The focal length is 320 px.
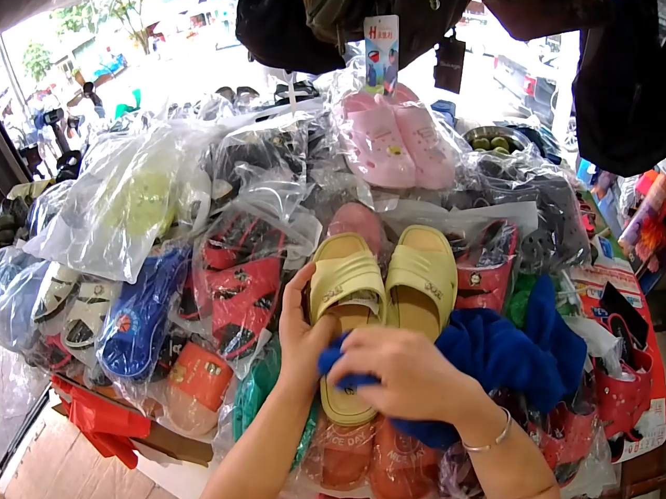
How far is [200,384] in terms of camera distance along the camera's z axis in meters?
0.39

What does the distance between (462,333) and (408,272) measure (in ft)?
0.33

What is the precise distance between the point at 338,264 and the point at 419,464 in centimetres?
27.4

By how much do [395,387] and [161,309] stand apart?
1.151 ft

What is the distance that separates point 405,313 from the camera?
413 millimetres

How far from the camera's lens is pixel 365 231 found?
0.51 meters

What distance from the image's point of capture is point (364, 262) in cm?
39.7

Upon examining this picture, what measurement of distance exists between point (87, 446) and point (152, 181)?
4.145ft

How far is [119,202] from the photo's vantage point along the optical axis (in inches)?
19.80

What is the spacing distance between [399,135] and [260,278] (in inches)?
13.49

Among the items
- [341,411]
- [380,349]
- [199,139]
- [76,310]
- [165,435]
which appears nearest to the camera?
[380,349]

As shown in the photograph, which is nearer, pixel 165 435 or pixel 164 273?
pixel 164 273

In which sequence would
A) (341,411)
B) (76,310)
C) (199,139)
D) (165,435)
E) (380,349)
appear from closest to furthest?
(380,349) < (341,411) < (76,310) < (199,139) < (165,435)

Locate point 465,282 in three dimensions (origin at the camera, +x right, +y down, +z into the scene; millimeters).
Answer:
(183, 42, 413)

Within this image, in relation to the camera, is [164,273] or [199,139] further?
[199,139]

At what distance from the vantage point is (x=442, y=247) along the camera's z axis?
0.42 metres

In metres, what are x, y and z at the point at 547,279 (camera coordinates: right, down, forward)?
(0.331, 0.039, 0.410)

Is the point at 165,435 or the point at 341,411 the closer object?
the point at 341,411

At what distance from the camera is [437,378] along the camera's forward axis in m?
0.24

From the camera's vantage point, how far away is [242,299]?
1.363 ft

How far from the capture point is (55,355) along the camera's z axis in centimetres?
42.1

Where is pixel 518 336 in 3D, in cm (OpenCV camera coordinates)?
(22.3, 9.7, 32.4)

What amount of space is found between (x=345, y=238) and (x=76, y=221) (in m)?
0.53
